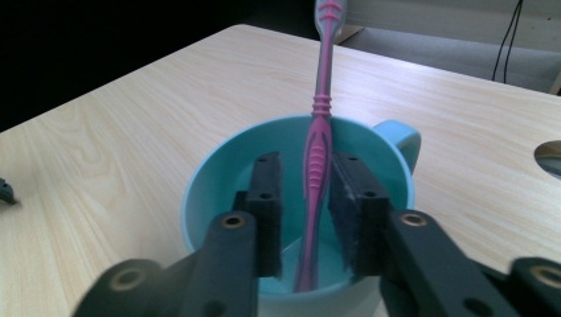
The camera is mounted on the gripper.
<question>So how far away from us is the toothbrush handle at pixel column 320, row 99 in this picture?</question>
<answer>10.6 centimeters</answer>
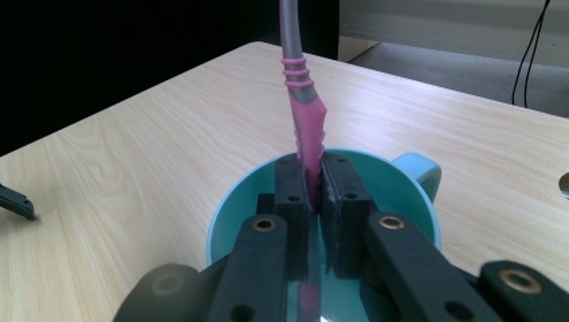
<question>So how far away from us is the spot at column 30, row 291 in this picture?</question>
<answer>23.2 centimeters</answer>
